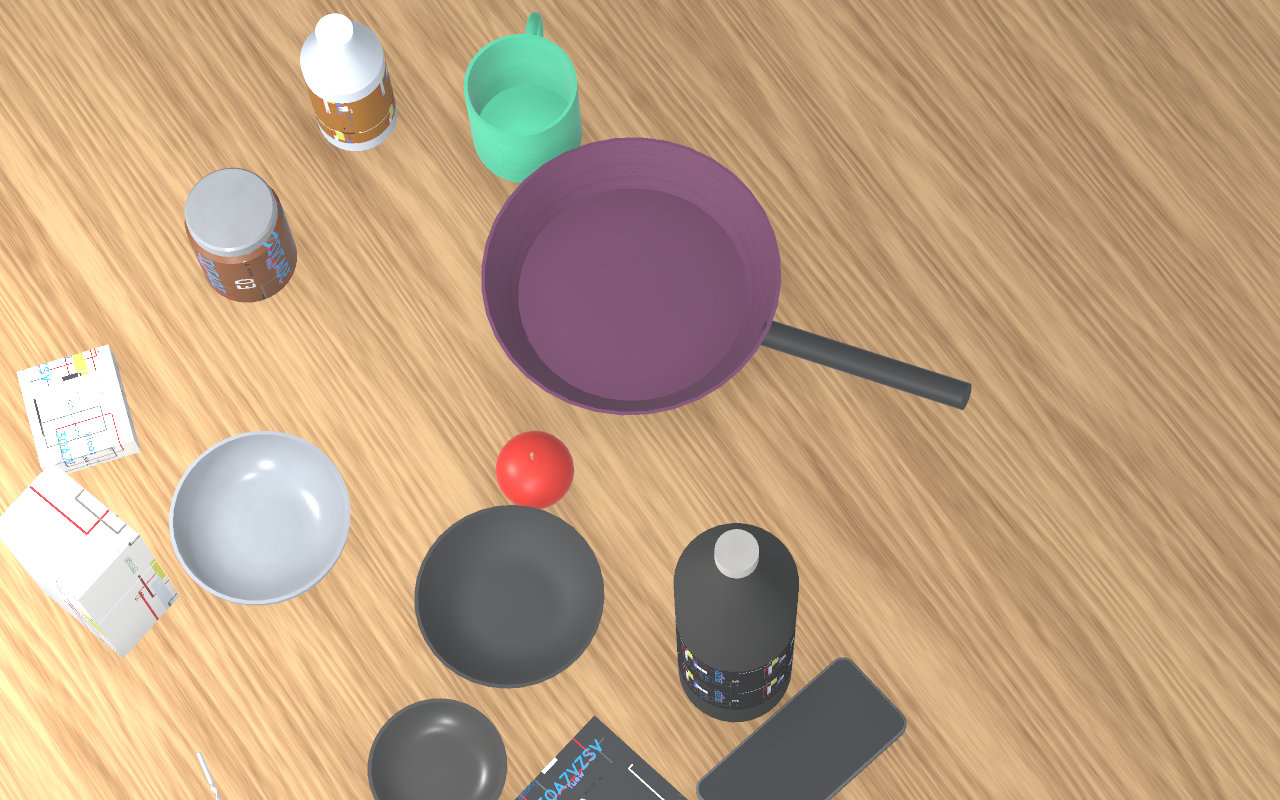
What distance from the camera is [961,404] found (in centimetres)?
223.1

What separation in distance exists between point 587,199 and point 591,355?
0.137 meters

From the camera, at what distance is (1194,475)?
2.280 m

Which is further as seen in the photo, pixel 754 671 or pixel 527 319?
pixel 527 319

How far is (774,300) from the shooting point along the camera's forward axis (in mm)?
2292

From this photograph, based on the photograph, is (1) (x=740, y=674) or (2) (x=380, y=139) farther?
(2) (x=380, y=139)

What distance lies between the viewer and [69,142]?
240.5cm

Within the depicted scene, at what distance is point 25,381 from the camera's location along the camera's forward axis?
2.301 m

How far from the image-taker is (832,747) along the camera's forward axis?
2205mm

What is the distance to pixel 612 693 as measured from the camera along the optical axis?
2233 mm

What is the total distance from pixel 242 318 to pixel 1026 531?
0.655 meters

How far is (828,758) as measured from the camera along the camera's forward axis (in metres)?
2.203

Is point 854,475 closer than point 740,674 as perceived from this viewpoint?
No

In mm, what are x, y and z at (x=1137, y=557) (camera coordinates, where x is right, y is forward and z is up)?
(389, 2259, -123)

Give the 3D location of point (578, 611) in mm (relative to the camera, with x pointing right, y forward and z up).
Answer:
(-48, 2243, -164)

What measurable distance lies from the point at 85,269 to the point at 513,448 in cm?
40.2

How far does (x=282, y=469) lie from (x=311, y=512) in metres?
0.042

